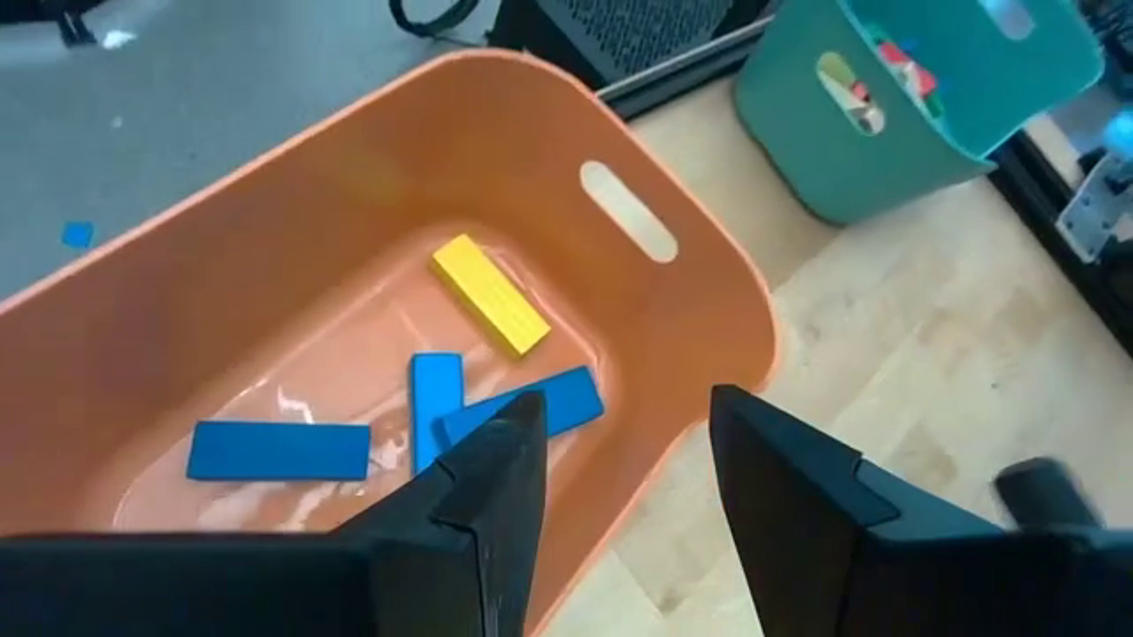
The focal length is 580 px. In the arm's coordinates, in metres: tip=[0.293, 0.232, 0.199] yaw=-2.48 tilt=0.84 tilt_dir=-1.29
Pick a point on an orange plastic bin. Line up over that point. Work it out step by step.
Orange plastic bin: at (700, 301)
Where the gripper would land: (439, 515)
Gap right in the picture ~ 0.096 m
Gap up in the picture ~ 0.090 m
Picture right, in the arm's axes = (cos(yaw), sin(yaw)) = (cos(-2.48), sin(-2.48)) = (-0.789, -0.614)
Picture up, in the arm's axes = (-sin(yaw), cos(yaw)) = (0.614, -0.789)
Move = gap right * picture right + gap up * picture up = 0.096 * (-0.789, -0.614) + 0.090 * (0.614, -0.789) = (-0.020, -0.130) m
Goal = tip + move = (0.293, 0.232) + (-0.020, -0.130) = (0.273, 0.102) m
Length of the move = sqrt((-0.020)**2 + (-0.130)**2) = 0.132 m
Lined up before moving (within 0.02 m)? 0.132 >= 0.02, so no
